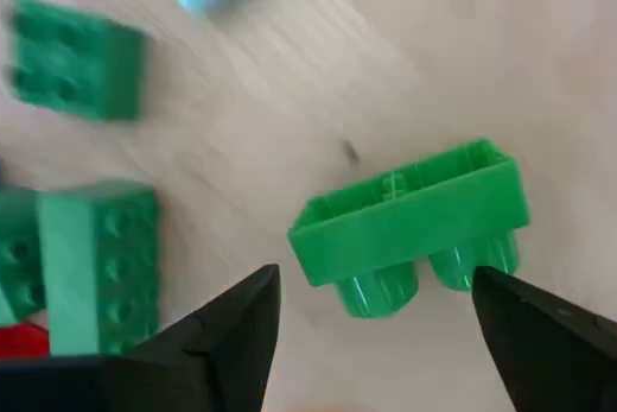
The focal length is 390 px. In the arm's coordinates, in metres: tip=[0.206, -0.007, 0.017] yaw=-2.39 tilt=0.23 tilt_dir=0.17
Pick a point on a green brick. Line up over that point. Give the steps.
Green brick: pixel (413, 242)
Where the gripper would land: (383, 276)
Gap right in the picture ≈ 0.007 m
Gap up in the picture ≈ 0.011 m
Picture right, in the arm's axes = (cos(yaw), sin(yaw)) = (cos(-2.39), sin(-2.39)) = (-0.731, -0.683)
Picture up, in the arm's axes = (-sin(yaw), cos(yaw)) = (0.683, -0.731)
Move = gap right * picture right + gap up * picture up = 0.007 * (-0.731, -0.683) + 0.011 * (0.683, -0.731) = (0.002, -0.013) m
Goal = tip + move = (0.206, -0.007) + (0.002, -0.013) = (0.208, -0.020) m
Distance to move = sqrt(0.002^2 + (-0.013)^2) = 0.013 m
Already lined up (within 0.02 m)? 0.013 < 0.02, so yes
